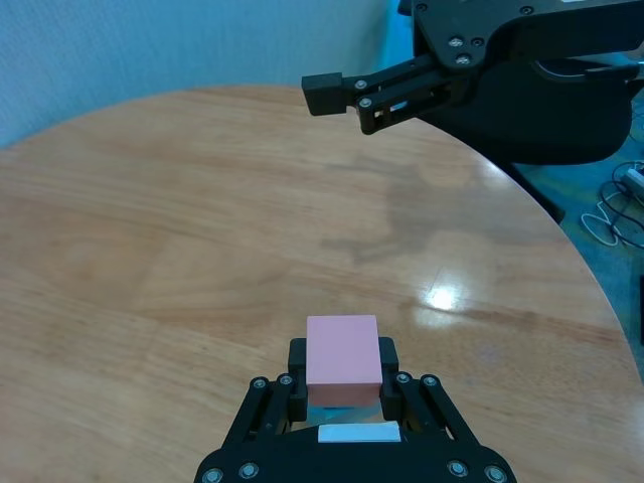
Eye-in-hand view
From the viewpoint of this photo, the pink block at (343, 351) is 6.3in away.
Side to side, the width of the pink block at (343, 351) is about 1.2in.
